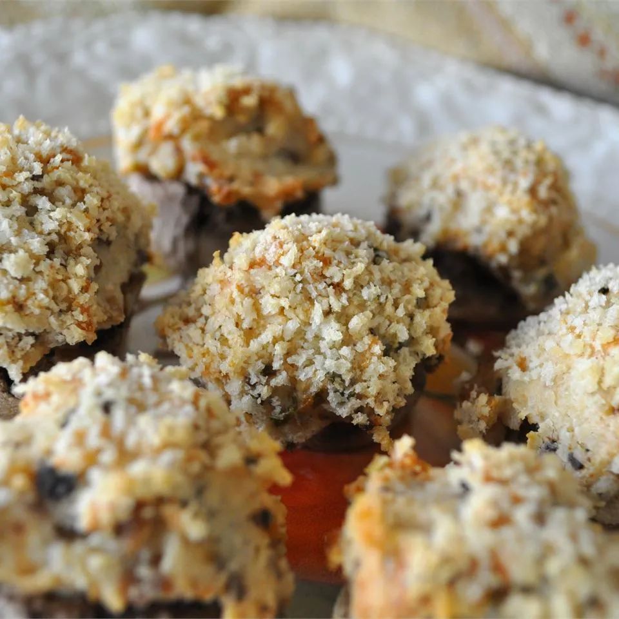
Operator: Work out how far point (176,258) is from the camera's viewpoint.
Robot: About 21.2 centimeters
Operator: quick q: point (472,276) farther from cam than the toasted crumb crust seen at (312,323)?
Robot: Yes
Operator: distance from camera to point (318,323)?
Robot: About 16.2 centimeters
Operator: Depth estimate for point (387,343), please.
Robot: About 16.6 centimeters
